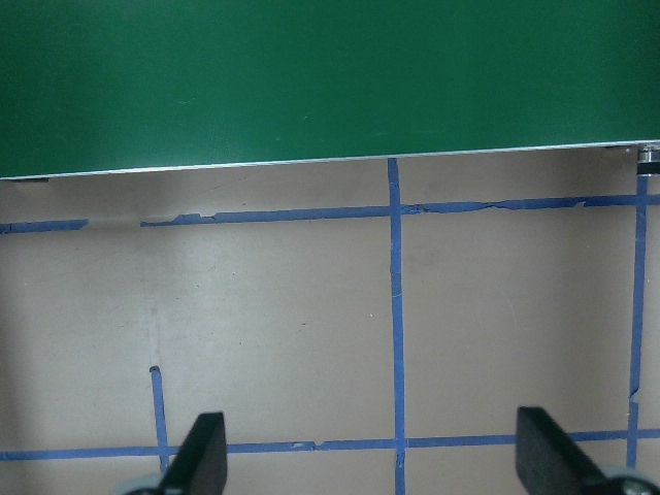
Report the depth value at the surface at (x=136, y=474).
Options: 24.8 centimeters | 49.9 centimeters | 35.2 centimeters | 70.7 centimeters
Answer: 49.9 centimeters
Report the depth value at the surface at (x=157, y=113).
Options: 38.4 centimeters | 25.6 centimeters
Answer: 38.4 centimeters
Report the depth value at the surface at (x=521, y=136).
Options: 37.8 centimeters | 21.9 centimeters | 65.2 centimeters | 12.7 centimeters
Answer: 37.8 centimeters
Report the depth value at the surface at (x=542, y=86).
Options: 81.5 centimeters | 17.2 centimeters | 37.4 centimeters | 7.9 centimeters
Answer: 37.4 centimeters
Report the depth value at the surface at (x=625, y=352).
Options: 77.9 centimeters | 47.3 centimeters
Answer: 47.3 centimeters
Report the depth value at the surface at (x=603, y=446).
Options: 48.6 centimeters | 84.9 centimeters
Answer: 48.6 centimeters
